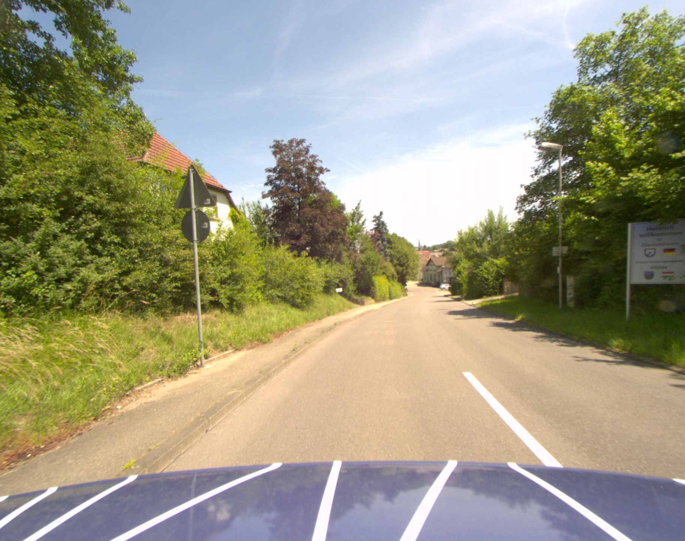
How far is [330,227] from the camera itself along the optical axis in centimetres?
2277

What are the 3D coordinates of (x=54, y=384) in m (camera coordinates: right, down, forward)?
(-3.57, 1.41, 4.08)

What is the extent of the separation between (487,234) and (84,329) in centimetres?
3256

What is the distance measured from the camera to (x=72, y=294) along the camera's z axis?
542 centimetres

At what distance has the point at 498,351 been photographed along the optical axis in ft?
26.5

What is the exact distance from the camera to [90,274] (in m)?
5.99

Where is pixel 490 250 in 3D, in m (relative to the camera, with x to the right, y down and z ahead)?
(13.24, -1.75, 30.99)

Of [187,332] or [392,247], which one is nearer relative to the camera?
[187,332]

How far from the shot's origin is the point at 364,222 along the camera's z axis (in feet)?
110

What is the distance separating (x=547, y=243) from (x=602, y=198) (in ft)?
22.5

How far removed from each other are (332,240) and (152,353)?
1832 cm

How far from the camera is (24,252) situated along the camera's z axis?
17.3 ft

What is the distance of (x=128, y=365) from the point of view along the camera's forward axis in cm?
523

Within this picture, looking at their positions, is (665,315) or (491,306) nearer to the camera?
(665,315)

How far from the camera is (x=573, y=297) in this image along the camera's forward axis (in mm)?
13346

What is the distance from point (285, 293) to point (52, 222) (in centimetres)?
939

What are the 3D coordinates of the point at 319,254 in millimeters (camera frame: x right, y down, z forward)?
(-1750, -1172, 25886)

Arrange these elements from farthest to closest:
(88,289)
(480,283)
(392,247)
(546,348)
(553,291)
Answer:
(392,247) → (480,283) → (553,291) → (546,348) → (88,289)

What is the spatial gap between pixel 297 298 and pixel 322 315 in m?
1.48

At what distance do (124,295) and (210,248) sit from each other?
3.10 meters

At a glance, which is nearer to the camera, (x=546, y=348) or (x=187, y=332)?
(x=187, y=332)

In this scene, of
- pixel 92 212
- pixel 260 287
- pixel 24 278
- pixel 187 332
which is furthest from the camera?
pixel 260 287

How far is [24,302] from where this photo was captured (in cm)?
483
